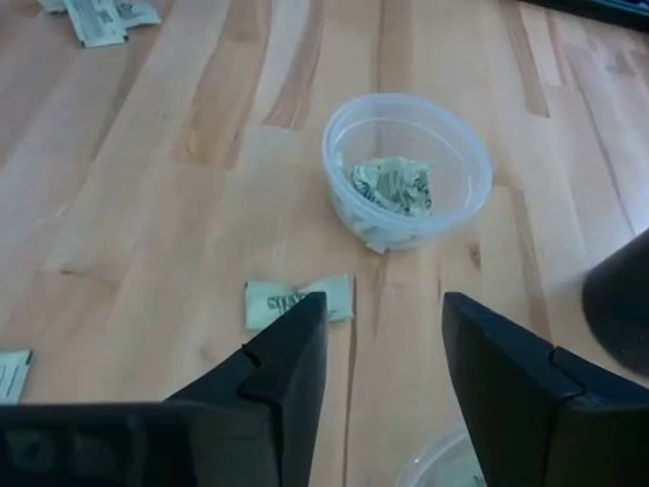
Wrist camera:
Which is the closer of the two, the surface at 284,397 or the surface at 450,77? Tell me briefly. -> The surface at 284,397, by the look of it.
is the surface at 527,406 behind the surface at 419,334 depth-wise
(Y/N) -> N
Depth estimate for the surface at 77,310, please. Report lengths in cm. Tell me briefly. -> Roughly 23.9cm.
